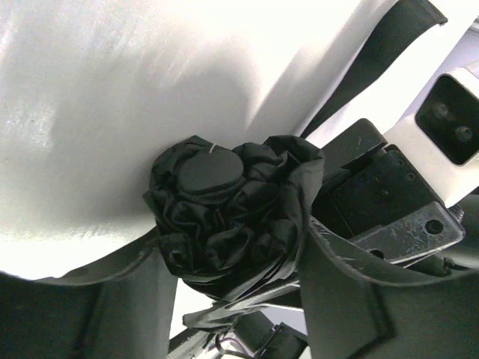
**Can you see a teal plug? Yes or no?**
No

**Locate the umbrella with one point.**
column 224, row 224

